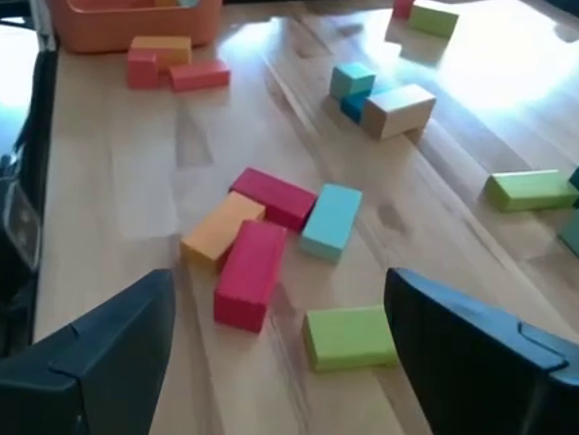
the green block near 527,190 tip-to-tip length: 6.5 cm.
breadth of the blue block near 326,230: 2.8 cm.
the smaller red bar near 249,275 real-world length: 6.6 cm.
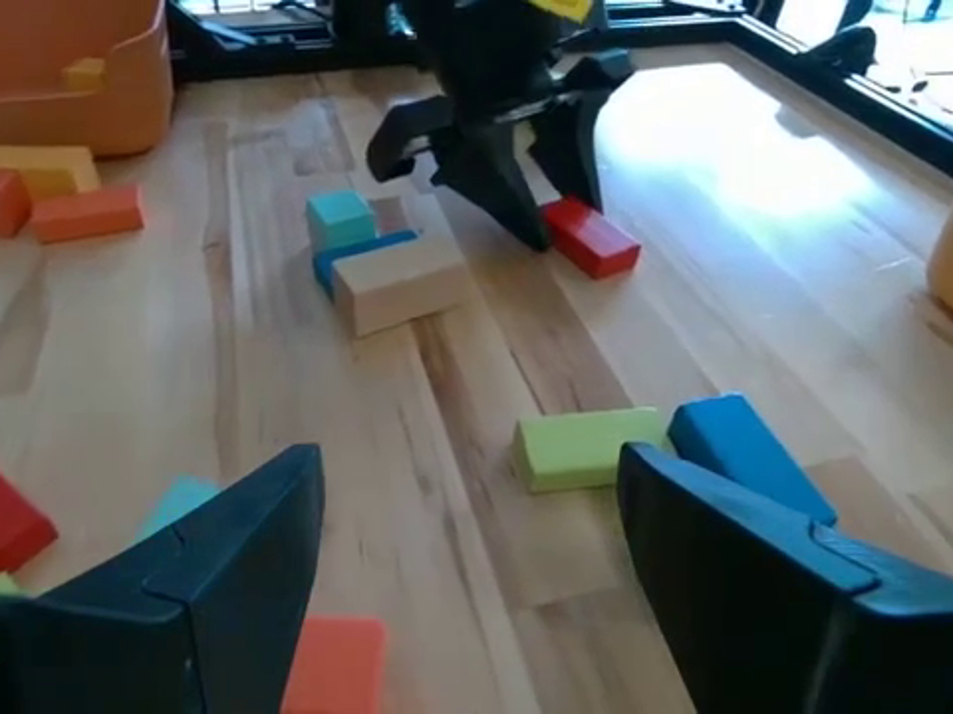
the tan block near 402,280 tip-to-tip length: 6.6 cm.
breadth of the tan block near 402,280: 3.6 cm.
